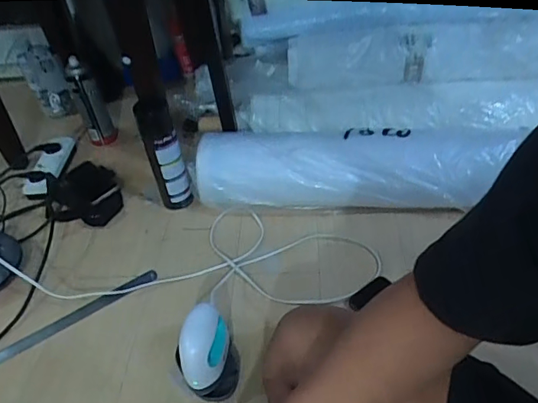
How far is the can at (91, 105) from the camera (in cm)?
112.5
